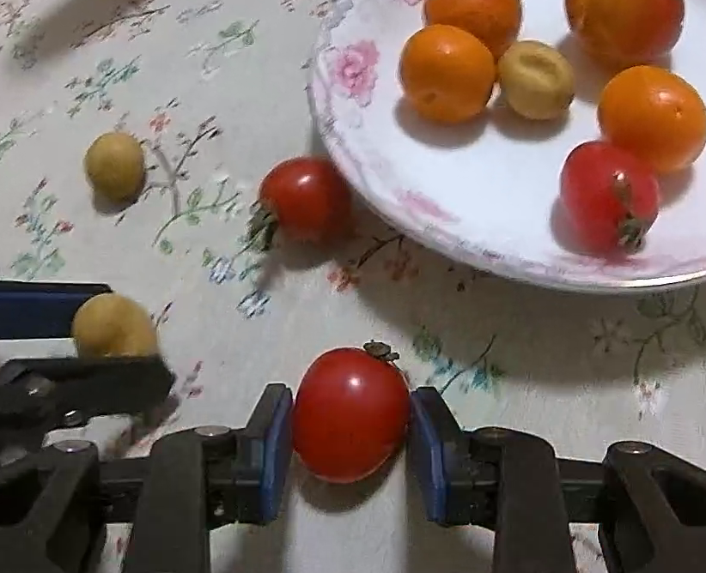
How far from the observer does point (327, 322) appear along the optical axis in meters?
0.196

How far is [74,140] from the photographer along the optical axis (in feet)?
0.871

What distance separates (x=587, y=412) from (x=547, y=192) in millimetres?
67

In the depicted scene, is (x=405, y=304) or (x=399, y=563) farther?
(x=405, y=304)

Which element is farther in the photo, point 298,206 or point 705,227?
point 298,206

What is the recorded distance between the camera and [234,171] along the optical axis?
233mm

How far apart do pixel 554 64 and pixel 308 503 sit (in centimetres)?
14.9

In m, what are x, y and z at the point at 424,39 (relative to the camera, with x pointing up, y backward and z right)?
(0.078, -0.191, 0.023)

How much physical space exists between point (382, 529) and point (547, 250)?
88mm

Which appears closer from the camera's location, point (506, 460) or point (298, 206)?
point (506, 460)

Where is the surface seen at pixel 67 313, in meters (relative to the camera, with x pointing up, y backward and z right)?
(-0.010, -0.193, -0.092)

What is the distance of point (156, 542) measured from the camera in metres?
0.067

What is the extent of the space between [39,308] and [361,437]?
11.4 centimetres

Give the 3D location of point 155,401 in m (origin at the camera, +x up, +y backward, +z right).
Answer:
(-0.035, -0.183, -0.058)

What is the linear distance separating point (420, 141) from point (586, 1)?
0.241ft

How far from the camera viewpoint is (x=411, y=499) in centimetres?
16.4

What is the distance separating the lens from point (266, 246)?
21.2 cm

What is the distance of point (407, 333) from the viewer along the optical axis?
0.613 ft

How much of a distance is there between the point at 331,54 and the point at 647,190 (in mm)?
113

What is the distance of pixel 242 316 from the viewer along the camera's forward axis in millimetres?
203

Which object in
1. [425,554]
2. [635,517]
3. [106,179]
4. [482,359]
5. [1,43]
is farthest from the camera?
[1,43]

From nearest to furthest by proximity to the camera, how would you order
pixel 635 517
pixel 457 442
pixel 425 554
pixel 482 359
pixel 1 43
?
pixel 635 517
pixel 457 442
pixel 425 554
pixel 482 359
pixel 1 43

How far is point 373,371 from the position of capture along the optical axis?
0.459 ft
